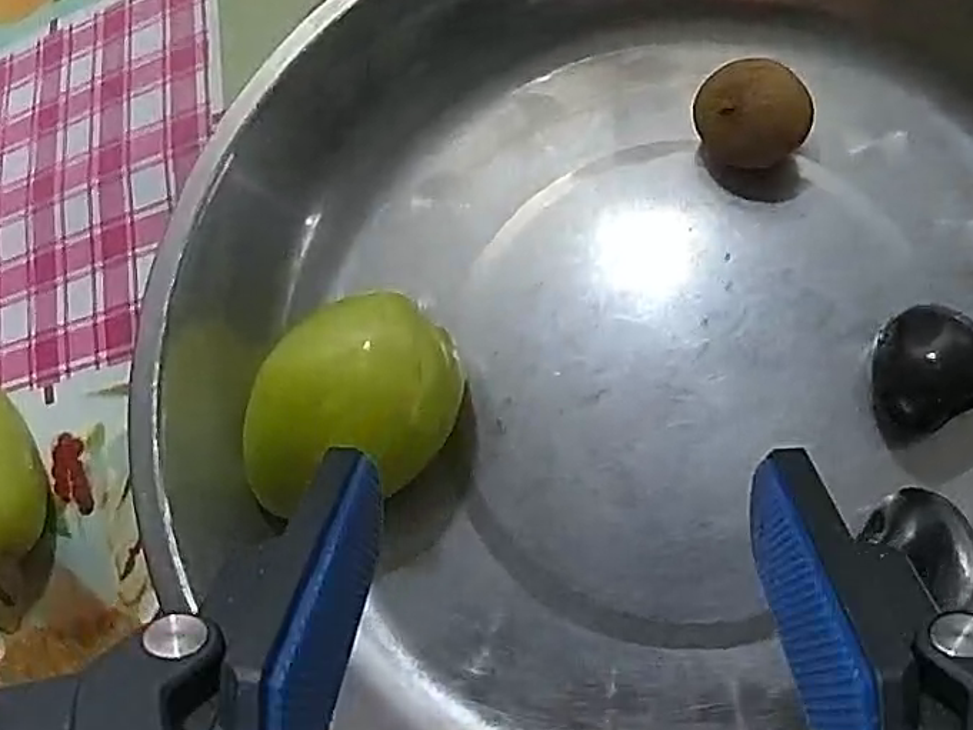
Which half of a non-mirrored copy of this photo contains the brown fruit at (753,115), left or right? Right
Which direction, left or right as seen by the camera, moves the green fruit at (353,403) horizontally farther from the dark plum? Left
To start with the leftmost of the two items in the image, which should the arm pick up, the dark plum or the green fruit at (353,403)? The green fruit
